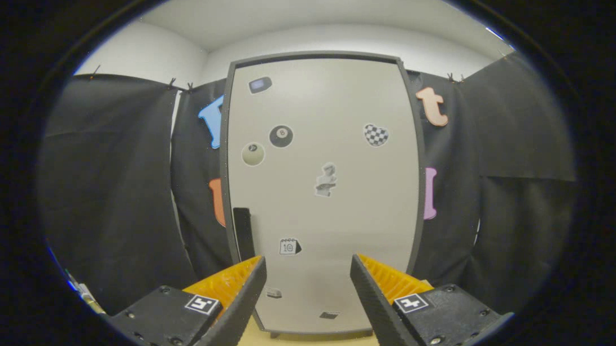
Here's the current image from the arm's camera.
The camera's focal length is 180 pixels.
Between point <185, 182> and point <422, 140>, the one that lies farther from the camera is point <185, 182>.
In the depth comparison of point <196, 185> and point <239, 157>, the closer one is point <239, 157>.
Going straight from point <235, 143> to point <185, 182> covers 0.777 meters.
